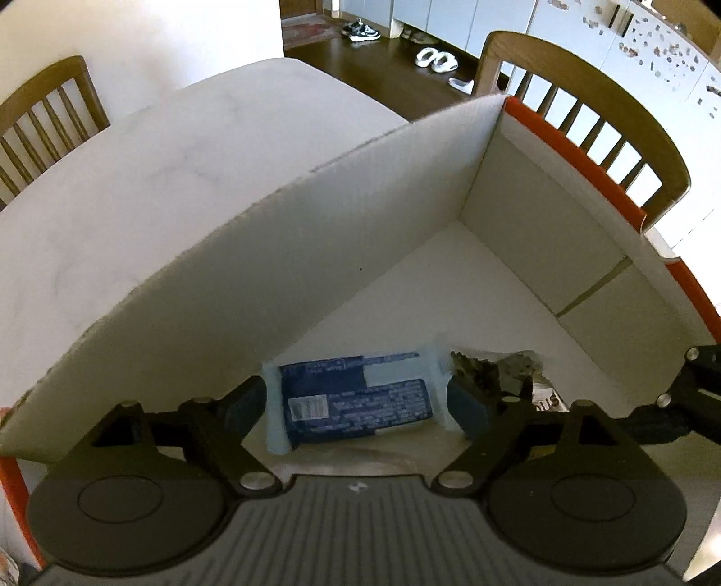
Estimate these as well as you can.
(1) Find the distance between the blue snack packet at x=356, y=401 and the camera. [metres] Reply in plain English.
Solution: The estimated depth of the blue snack packet at x=356, y=401 from the camera is 0.159 metres.
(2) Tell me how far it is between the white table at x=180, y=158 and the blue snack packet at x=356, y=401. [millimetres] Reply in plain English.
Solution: The real-world distance between the white table at x=180, y=158 and the blue snack packet at x=356, y=401 is approximately 255 millimetres.
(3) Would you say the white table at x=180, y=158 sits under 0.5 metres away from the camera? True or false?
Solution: True.
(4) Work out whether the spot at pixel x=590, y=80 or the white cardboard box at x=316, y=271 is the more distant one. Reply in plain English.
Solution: Of the spot at pixel x=590, y=80 and the white cardboard box at x=316, y=271, the more distant from the viewpoint is the spot at pixel x=590, y=80.
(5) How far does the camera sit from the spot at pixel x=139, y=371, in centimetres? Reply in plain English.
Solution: From the viewpoint of this photo, the spot at pixel x=139, y=371 is 10.0 centimetres away.
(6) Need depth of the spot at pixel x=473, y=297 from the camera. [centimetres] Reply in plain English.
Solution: The distance between the lens and the spot at pixel x=473, y=297 is 20.6 centimetres.
